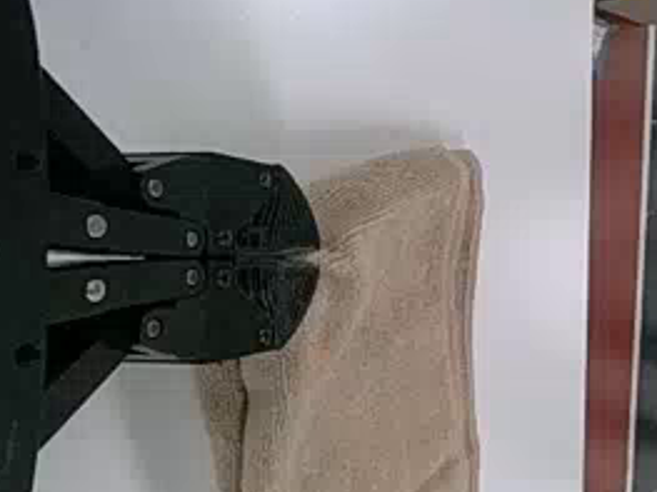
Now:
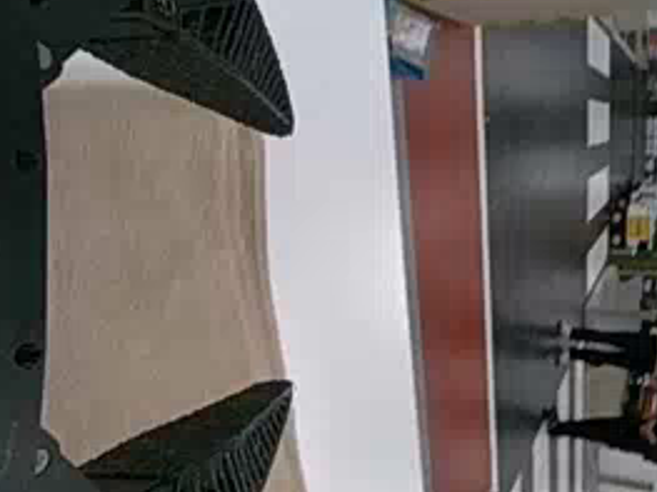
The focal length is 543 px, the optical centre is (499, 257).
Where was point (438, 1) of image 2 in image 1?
[616, 1]
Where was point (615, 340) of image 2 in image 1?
out of view
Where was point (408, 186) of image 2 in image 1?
hidden
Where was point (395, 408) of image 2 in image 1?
[565, 447]
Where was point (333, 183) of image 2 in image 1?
[530, 221]
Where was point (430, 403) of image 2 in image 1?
hidden
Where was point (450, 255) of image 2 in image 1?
[605, 260]
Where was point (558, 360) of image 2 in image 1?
out of view
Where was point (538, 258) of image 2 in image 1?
out of view
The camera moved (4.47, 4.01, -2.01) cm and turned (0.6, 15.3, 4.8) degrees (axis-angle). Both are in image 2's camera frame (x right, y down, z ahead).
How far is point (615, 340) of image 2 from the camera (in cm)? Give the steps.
Match in image 1: out of view, so can't triangulate
Depth ~ 539.1 cm
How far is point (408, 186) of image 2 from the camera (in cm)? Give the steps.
Match in image 1: hidden, so can't triangulate
Depth ~ 234.1 cm
